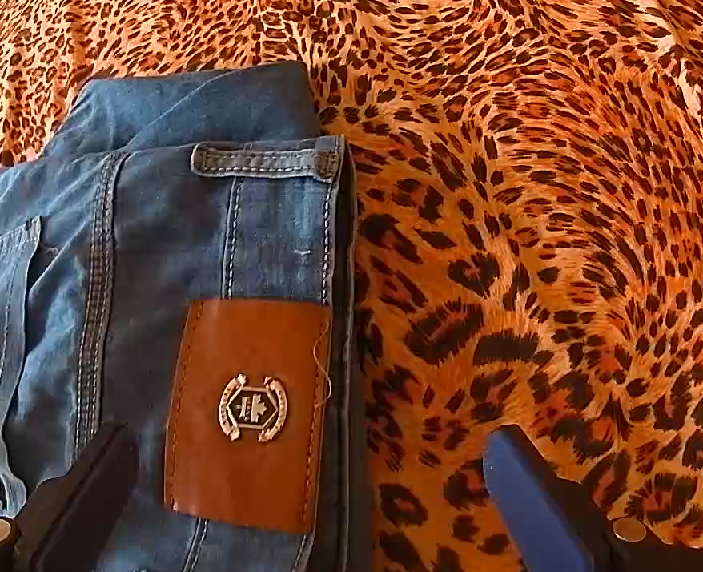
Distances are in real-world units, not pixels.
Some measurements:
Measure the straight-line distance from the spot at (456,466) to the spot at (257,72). 19.1 cm.
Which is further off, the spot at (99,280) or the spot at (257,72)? The spot at (257,72).
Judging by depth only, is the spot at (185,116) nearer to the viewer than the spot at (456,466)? No.
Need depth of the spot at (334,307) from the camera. 17.6 cm.
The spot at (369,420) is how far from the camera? 18.6 cm.
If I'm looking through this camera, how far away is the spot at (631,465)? 15.6 cm.
